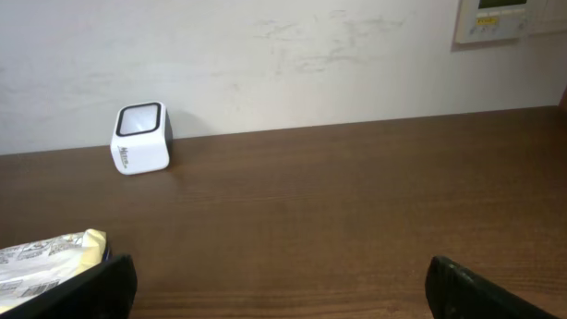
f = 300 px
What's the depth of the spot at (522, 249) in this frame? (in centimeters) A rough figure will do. 31 cm.
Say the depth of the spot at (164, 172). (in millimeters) 518 mm.
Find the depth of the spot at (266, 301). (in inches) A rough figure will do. 11 in.
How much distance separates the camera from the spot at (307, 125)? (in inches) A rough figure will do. 25 in.
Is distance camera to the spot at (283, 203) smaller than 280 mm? No.
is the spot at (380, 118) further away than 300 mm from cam Yes.
